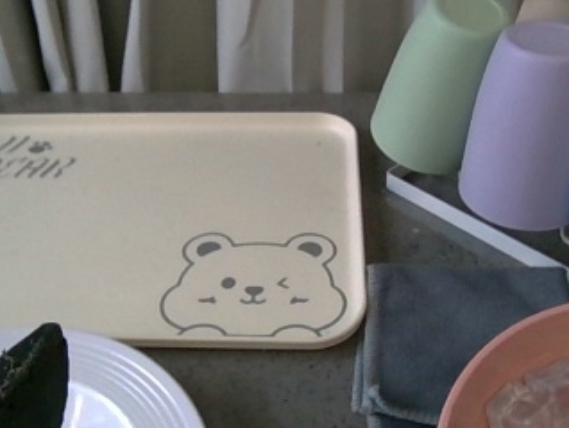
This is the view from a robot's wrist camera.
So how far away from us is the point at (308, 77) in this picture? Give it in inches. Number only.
26.7
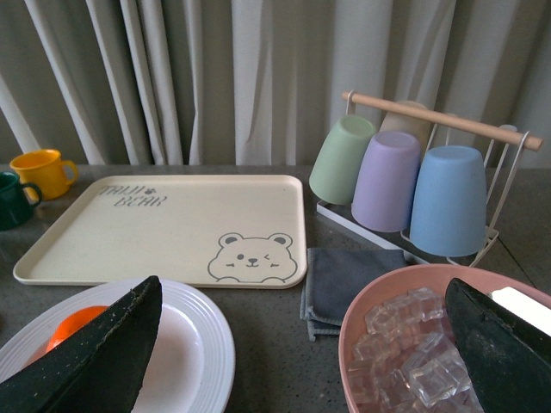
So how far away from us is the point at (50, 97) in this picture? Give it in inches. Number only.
26.0
